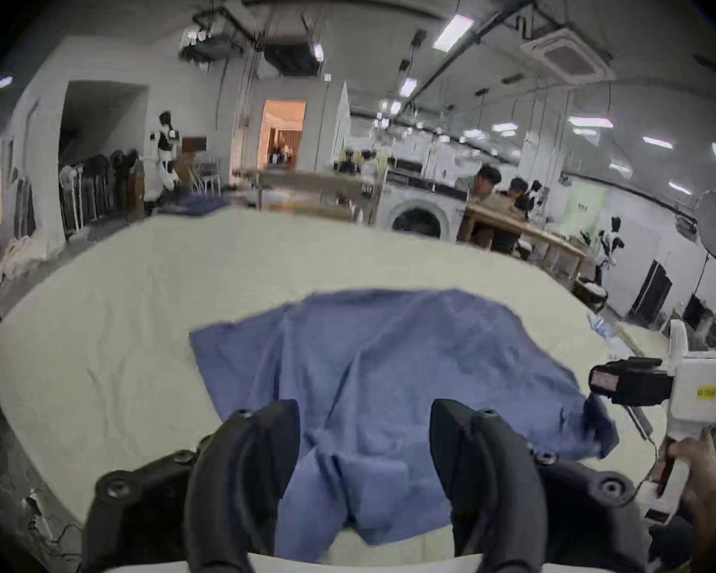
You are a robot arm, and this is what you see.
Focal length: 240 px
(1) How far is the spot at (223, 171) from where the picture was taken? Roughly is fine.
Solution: 472 centimeters
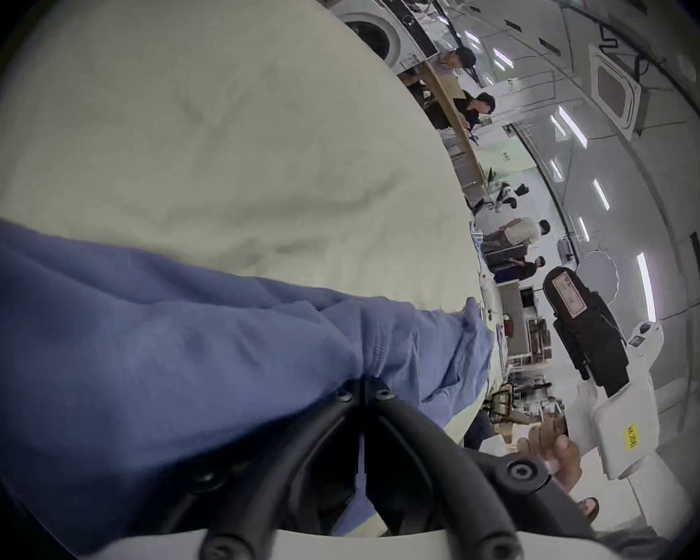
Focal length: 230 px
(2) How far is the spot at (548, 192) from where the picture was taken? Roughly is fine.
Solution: 354 centimeters
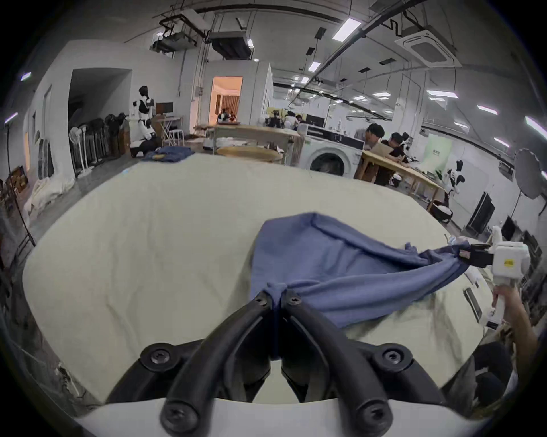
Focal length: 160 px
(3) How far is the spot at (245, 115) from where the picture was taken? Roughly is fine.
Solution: 512 centimeters
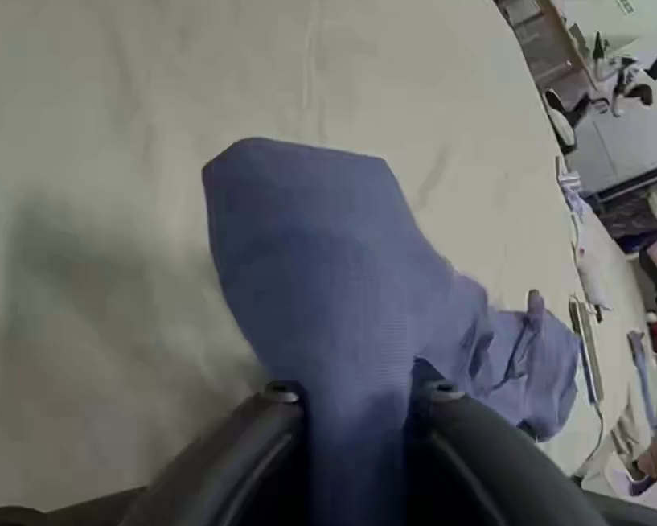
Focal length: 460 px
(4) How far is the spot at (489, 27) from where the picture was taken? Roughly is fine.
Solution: 89 centimeters
